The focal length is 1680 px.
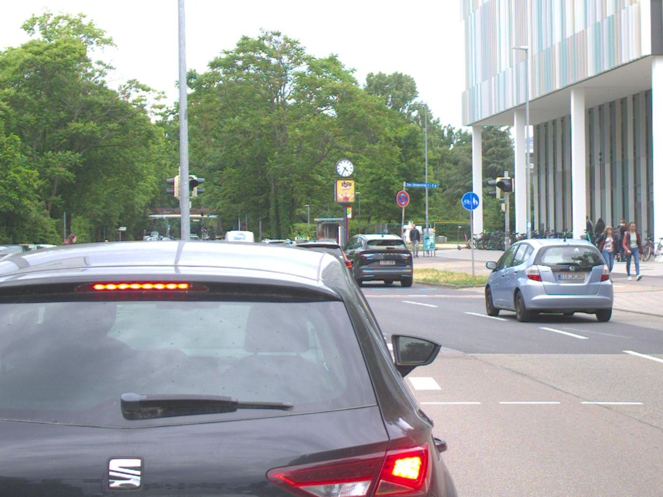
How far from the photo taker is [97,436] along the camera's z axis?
4.13 meters

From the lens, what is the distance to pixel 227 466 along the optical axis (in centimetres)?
409

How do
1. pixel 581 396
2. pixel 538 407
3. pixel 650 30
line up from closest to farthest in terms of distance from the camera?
1. pixel 538 407
2. pixel 581 396
3. pixel 650 30

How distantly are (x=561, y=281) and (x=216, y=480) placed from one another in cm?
2536

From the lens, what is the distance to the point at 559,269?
1141 inches

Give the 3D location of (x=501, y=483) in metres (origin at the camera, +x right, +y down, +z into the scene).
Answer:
(1.01, 1.39, 10.04)

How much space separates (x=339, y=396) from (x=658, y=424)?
916 cm

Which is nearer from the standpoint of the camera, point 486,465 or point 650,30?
point 486,465

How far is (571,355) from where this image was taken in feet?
69.9

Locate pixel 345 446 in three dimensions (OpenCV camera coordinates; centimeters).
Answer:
(3, 48, 411)

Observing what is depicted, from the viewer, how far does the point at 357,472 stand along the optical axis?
4.13 meters

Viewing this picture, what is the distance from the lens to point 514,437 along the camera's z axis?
40.3 ft

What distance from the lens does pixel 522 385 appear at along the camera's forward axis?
1677 centimetres

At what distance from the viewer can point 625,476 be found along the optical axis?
10.4m

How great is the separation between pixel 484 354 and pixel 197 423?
682 inches

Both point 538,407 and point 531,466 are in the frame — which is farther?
point 538,407

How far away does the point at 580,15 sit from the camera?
261 feet

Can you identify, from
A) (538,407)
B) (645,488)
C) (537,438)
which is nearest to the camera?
(645,488)

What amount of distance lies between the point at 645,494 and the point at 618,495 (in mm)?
169

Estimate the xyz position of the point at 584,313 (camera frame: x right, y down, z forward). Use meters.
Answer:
(4.41, 1.12, 29.32)

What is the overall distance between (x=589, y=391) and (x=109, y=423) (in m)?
12.4

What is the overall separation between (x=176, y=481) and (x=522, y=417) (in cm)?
989
